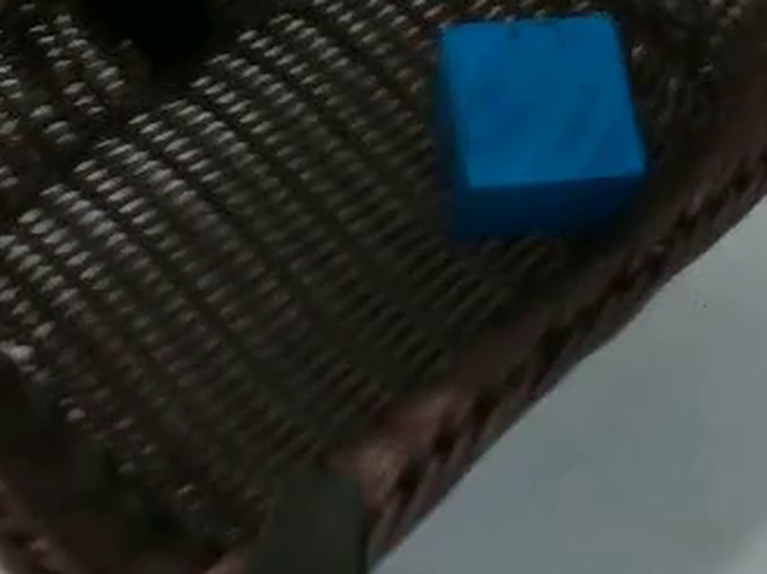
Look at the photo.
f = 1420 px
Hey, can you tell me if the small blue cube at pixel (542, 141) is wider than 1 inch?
yes
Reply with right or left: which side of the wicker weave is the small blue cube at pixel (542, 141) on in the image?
right
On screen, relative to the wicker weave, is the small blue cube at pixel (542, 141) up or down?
up
